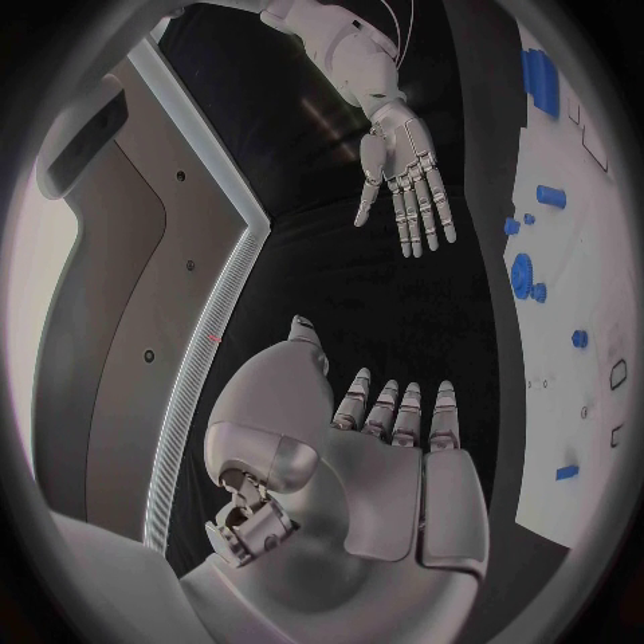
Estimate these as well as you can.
Input: Is the spot at (302, 286) further away from the camera than the spot at (250, 192)?
A. Yes B. No
Output: B.
Input: Give me the depth of the spot at (354, 336).
A. 48.1 cm B. 238.6 cm C. 139.9 cm D. 82.0 cm
Output: D.
Input: Report the depth value at the spot at (270, 218).
A. 37.8 cm B. 17.9 cm C. 168.5 cm D. 79.8 cm
Output: C.
Input: How far apart, point to point, are the spot at (302, 286) and the spot at (354, 336)?
A. 47.8 cm B. 182.8 cm C. 357.2 cm D. 93.5 cm
Output: A.
Input: Tell me the distance between the camera and the spot at (301, 285).
A. 40.1 cm B. 113.9 cm C. 23.8 cm D. 67.5 cm
Output: B.
